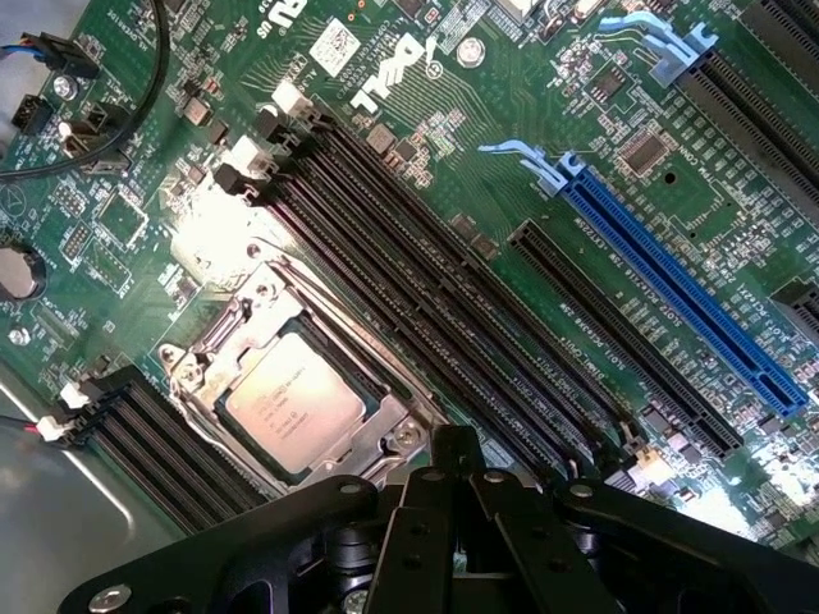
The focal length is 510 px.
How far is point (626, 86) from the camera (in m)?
0.138
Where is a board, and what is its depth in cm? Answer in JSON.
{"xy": [422, 77], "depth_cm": 15.0}
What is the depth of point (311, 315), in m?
0.170
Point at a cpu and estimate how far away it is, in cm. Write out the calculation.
Pixel: (303, 399)
Edges: (256, 366), (333, 444)
Size in pixels = sqrt((333 - 256)^2 + (444 - 366)^2) = 110 px
Physical size ≈ 3.8 cm
Distance from the camera = focal length * physical size / size in pixels = 510 * 3.8 / 110 = 17.6 cm
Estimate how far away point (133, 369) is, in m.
0.196
